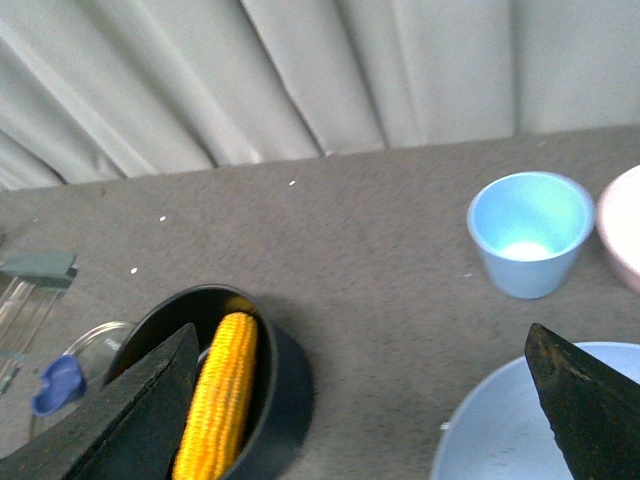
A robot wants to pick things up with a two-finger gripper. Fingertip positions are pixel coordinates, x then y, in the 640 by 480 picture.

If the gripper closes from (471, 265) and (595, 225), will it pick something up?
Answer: Yes

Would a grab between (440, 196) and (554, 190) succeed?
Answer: No

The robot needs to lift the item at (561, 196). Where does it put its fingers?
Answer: [[464, 238], [597, 237]]

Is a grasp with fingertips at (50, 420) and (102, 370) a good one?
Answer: Yes

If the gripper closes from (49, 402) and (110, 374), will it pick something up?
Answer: Yes

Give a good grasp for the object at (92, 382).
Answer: [[52, 430], [94, 353]]

